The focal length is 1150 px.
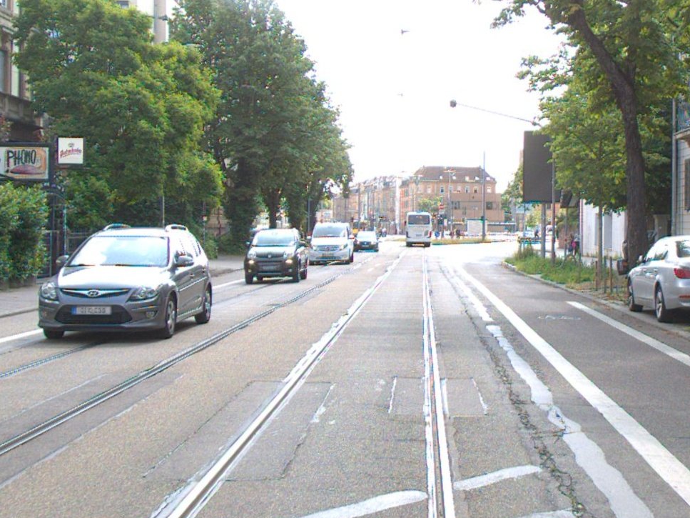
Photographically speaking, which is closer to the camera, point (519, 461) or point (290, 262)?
point (519, 461)

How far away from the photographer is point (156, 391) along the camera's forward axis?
11.1 metres

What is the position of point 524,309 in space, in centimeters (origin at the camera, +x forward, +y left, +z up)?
(2316, -364, -97)

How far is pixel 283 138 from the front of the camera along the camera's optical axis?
69.7 meters

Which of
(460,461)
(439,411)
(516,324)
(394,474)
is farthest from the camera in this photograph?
(516,324)

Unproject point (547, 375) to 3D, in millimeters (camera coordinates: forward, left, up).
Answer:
(12428, -2202, -1208)

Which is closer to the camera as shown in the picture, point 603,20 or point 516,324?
point 516,324

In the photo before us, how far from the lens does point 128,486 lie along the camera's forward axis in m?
6.88

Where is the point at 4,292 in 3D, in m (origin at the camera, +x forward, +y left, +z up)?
(29.91, 8.53, -0.80)

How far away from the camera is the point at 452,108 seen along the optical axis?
4480 cm

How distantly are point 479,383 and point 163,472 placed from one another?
498cm

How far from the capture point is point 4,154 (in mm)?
35973

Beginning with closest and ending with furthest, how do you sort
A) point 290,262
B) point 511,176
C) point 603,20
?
point 603,20 → point 290,262 → point 511,176

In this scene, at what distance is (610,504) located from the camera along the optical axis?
6366mm

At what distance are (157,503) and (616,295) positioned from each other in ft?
70.4

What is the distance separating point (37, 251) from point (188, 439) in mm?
25205

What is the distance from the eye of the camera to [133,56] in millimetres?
42898

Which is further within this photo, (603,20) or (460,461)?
(603,20)

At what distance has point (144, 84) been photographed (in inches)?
1630

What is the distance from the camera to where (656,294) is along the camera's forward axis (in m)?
19.9

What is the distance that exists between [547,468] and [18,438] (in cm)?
389

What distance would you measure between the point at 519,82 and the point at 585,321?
2406 centimetres

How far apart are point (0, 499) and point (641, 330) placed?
1368 cm
